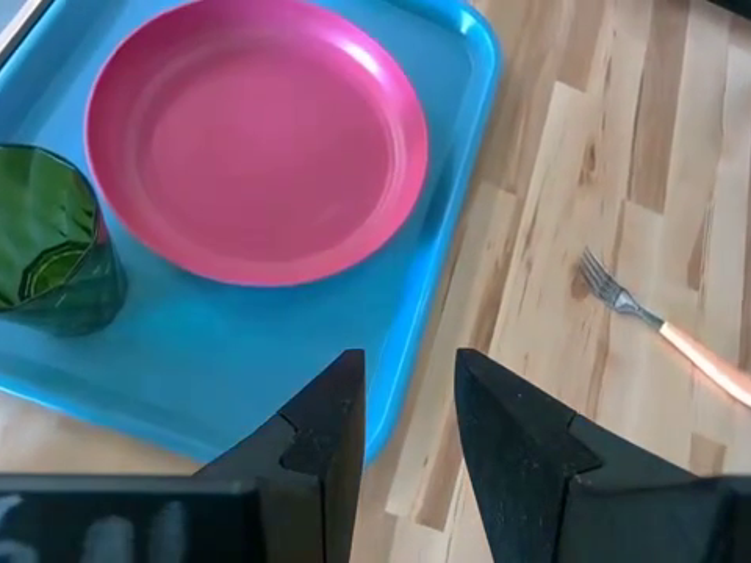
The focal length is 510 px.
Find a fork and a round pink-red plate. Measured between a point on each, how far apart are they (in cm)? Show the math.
Fork: pixel (729, 377), depth ≈ 42.9 cm
Round pink-red plate: pixel (260, 138), depth ≈ 40.6 cm
Offset in the image plane ≈ 44.2 cm
Depth offset = 42.9 - 40.6 = 2.3 cm
Total distance = √(offset in the image plane² + depth offset²) = √(44.2² + 2.3²) = 44.3 cm
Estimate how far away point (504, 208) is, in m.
0.44
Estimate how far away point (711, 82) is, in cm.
55.0
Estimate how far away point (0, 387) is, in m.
0.31
